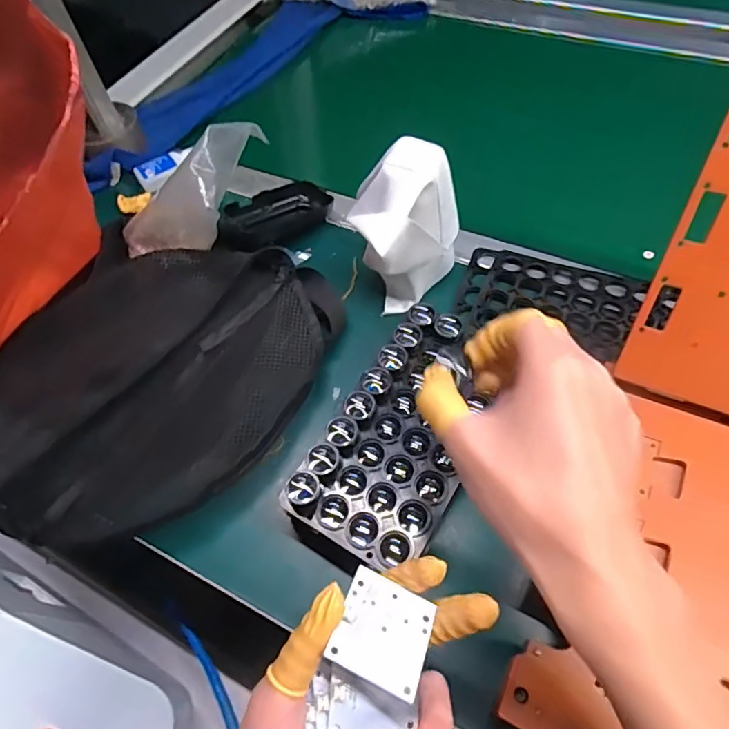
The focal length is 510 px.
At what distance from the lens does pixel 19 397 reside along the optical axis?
1.325 ft

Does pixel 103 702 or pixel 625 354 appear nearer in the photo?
pixel 625 354

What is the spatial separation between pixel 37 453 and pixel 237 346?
0.167 meters

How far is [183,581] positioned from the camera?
1.543ft

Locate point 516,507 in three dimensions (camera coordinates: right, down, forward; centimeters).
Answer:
(6.4, 6.0, 21.5)

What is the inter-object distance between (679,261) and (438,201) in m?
0.177

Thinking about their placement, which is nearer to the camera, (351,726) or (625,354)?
(351,726)

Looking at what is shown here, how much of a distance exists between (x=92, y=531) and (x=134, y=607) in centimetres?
12.4

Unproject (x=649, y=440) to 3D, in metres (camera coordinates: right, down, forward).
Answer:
(0.197, 0.053, 0.355)

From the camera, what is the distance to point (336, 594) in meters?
0.235

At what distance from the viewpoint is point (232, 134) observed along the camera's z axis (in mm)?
436

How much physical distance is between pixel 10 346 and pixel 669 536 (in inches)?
20.03

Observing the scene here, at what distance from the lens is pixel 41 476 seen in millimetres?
382

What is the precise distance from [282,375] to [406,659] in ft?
0.766

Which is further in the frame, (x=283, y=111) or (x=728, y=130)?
(x=283, y=111)

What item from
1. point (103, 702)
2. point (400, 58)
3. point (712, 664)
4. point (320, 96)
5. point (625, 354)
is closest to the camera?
point (712, 664)

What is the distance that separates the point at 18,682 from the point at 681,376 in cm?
51.9

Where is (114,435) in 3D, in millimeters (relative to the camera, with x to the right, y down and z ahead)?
(-200, 57, 412)

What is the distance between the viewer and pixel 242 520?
1.285ft

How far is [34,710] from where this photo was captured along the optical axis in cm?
37.5

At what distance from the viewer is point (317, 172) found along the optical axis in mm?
1139

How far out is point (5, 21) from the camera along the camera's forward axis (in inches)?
14.52

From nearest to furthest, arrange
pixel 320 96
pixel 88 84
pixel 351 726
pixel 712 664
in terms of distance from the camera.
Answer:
pixel 351 726 → pixel 712 664 → pixel 88 84 → pixel 320 96
